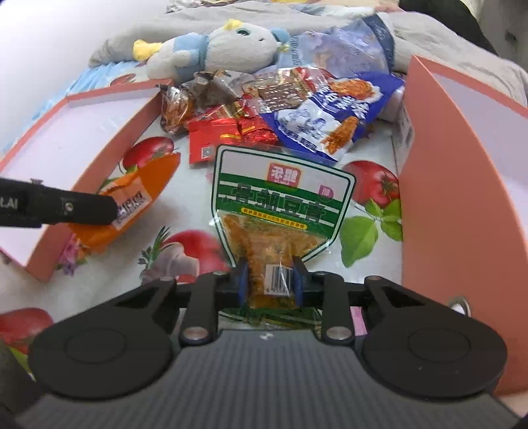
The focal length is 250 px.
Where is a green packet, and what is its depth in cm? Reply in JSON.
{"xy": [277, 207], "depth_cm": 15.8}
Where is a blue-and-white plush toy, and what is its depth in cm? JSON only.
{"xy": [239, 47], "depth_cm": 31.9}
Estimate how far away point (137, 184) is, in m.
0.155
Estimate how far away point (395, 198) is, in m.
0.221
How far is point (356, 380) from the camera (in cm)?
3.9
